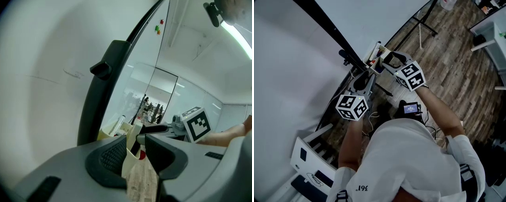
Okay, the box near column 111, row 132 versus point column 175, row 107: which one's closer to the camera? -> box near column 111, row 132
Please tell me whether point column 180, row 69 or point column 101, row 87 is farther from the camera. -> point column 180, row 69
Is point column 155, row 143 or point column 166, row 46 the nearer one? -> point column 155, row 143
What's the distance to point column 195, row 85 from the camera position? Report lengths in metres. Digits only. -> 1.61
